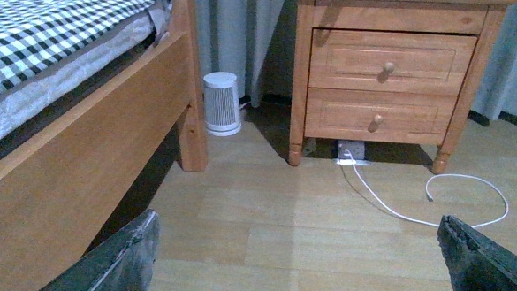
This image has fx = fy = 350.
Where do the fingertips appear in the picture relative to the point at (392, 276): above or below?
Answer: Above.
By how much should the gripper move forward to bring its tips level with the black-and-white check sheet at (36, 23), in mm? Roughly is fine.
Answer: 338 mm.
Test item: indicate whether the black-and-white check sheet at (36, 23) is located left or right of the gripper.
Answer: Left.
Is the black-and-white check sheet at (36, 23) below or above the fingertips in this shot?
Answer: Above.
